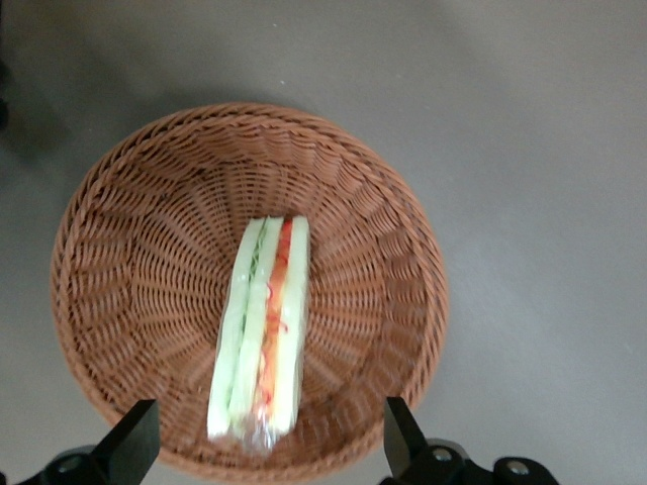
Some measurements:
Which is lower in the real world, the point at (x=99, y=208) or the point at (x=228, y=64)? the point at (x=228, y=64)
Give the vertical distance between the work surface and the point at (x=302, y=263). 6.4 centimeters
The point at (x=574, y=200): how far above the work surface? 0.0 centimeters
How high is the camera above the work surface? 32.8 centimeters
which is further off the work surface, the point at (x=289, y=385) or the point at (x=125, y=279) the point at (x=289, y=385)
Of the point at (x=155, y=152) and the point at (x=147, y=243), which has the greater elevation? the point at (x=155, y=152)
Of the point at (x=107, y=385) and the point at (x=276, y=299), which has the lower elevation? the point at (x=107, y=385)
